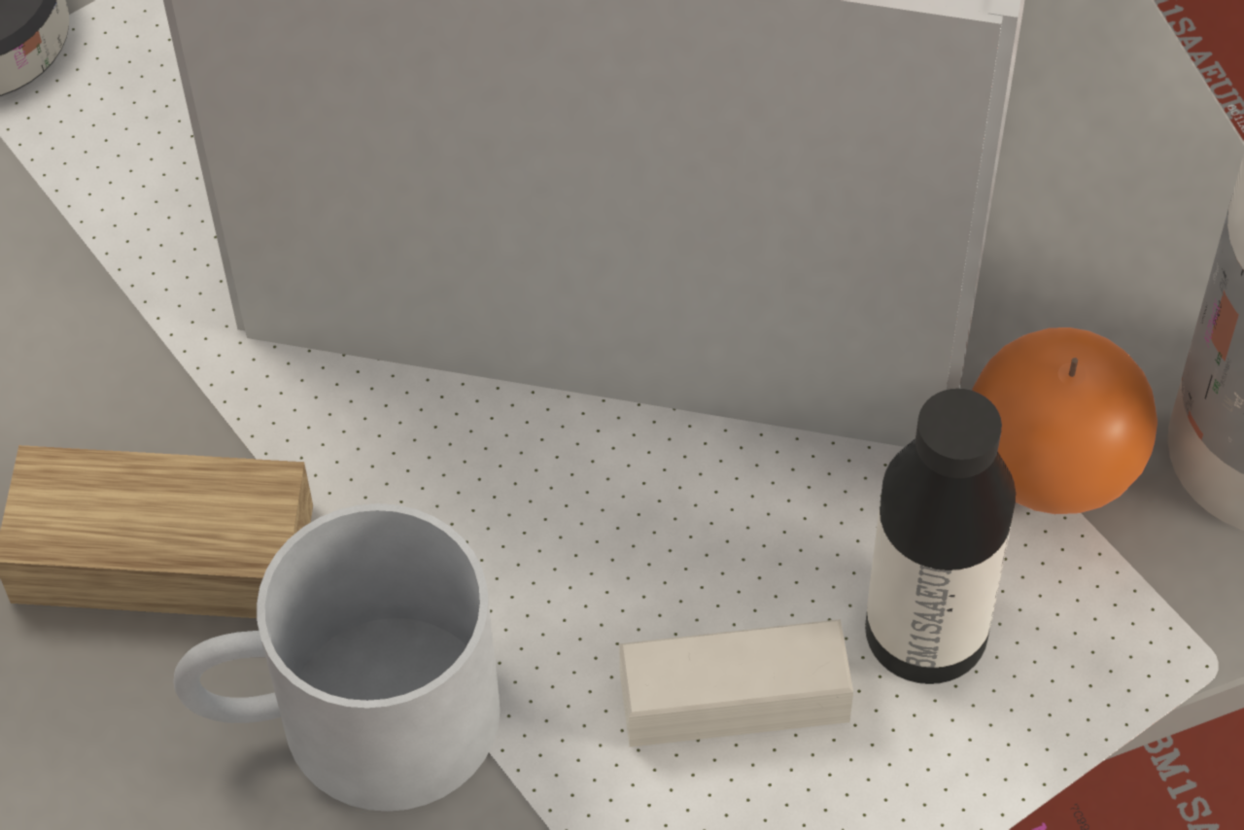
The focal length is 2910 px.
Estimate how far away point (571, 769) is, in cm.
114.6
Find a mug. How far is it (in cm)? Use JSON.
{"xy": [368, 640], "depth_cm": 117.3}
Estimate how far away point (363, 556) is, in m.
1.133
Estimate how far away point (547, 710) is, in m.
1.160
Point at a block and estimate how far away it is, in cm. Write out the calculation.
Pixel: (147, 529)
Edge pixels: (151, 612), (160, 453)
Size in the image = sqrt((160 - 151)^2 + (612 - 453)^2) = 159 px
Real size ≈ 6.4 cm
Distance = focal length * real size / size in the image = 2910 * 6.4 / 159 = 117.1 cm
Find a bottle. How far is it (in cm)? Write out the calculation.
Pixel: (941, 541)
Edge pixels: (877, 526), (1006, 545)
Size in the image = sqrt((1006 - 877)^2 + (545 - 526)^2) = 130 px
Real size ≈ 4.8 cm
Distance = focal length * real size / size in the image = 2910 * 4.8 / 130 = 107.4 cm
